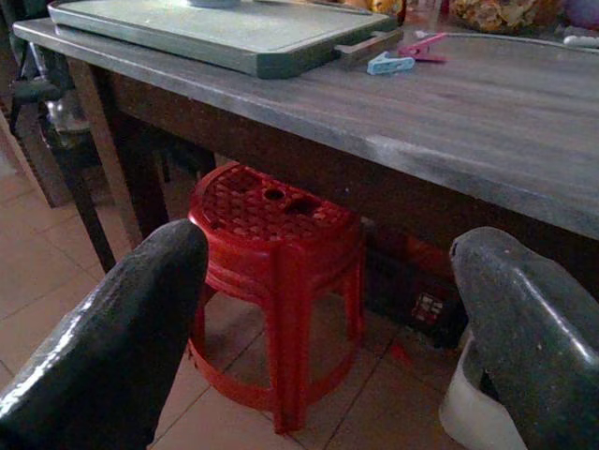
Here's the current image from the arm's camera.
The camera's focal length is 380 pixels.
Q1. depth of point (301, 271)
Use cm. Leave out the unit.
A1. 54.2

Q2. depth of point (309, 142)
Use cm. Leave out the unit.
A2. 32.0

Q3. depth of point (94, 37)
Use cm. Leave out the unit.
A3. 44.1

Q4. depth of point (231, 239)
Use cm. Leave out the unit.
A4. 54.5

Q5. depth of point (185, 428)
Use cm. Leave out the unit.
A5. 77.2

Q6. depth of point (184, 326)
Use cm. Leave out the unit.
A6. 8.6

